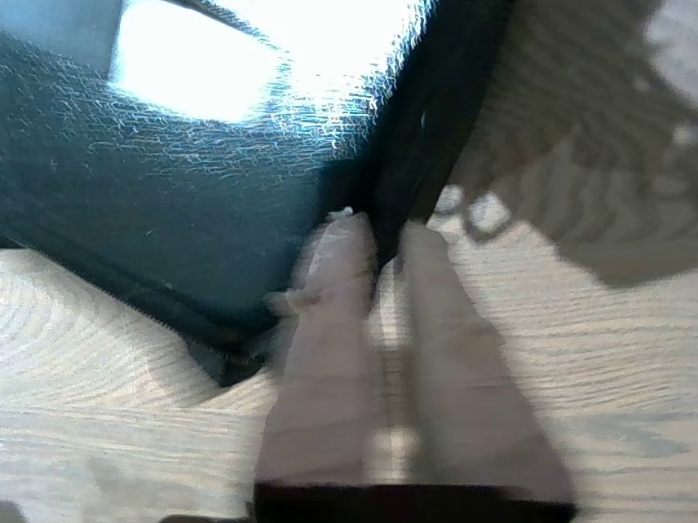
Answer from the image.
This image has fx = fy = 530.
<question>Tell me the distance between the camera and the spot at column 529, row 191. Measure in centimeters. Number only.</question>
<answer>30.2</answer>
<question>Is the spot at column 519, row 271 less than 50 centimeters from the camera?</question>
<answer>yes</answer>
<question>How far do you reckon the spot at column 159, row 229 is from the spot at column 125, row 451, in centimeters? Number only.</question>
<answer>37.6</answer>
<question>Next, the distance between the spot at column 529, row 191 and the spot at column 680, row 19. Measure in centimeters. Number only.</question>
<answer>10.6</answer>
<question>If you stretched a string from the spot at column 519, row 271 straight to the spot at column 501, row 226, how long would it be, in centimeters? Number only.</question>
<answer>3.2</answer>
